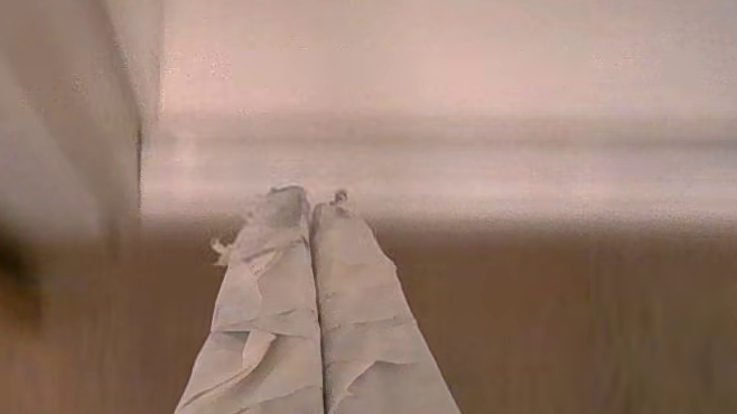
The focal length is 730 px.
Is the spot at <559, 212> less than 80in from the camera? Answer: Yes.
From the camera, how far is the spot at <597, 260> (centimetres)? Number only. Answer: 89
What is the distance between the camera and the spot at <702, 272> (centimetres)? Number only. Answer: 91
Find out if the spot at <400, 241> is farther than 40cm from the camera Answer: Yes.
